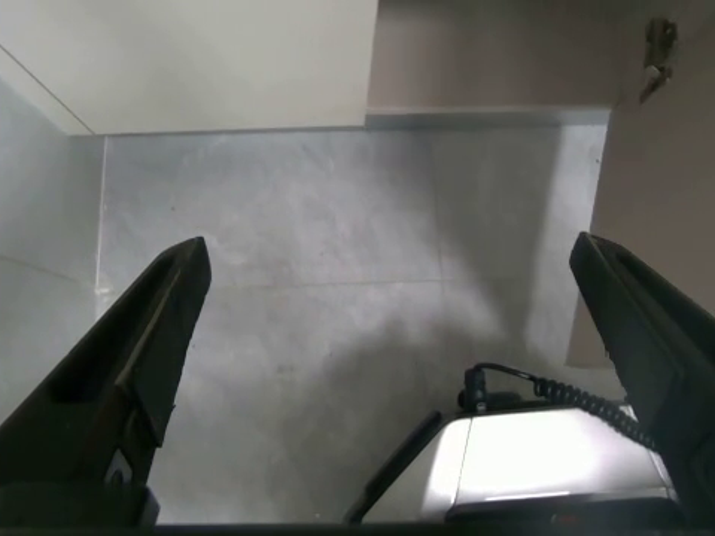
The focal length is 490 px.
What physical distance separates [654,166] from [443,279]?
1.096 feet

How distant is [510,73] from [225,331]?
0.589 m

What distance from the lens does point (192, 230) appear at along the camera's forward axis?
78.1 centimetres

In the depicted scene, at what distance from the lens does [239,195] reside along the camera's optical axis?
0.802m

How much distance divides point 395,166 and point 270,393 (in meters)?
0.424

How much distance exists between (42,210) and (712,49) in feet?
2.750

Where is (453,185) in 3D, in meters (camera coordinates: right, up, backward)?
(0.162, 0.139, -0.822)

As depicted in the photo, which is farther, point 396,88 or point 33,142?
point 396,88

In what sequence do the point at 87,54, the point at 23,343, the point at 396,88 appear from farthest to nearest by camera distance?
the point at 396,88 > the point at 23,343 > the point at 87,54

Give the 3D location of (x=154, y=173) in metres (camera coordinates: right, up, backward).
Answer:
(-0.335, 0.156, -0.801)

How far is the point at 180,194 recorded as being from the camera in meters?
0.798

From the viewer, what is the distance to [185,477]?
0.727 meters

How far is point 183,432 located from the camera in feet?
2.428

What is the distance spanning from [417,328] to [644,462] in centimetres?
35.7

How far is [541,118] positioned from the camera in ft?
2.601

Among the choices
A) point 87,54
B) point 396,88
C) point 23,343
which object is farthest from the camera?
point 396,88

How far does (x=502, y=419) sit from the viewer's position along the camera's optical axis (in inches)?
19.49

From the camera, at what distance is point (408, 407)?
0.754m

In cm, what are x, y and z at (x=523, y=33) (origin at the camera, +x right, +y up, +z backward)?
(25.3, 35.7, -73.9)

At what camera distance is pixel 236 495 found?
0.724 m

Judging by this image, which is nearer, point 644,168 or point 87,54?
point 87,54

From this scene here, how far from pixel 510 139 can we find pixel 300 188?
0.371 meters

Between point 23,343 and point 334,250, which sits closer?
point 23,343
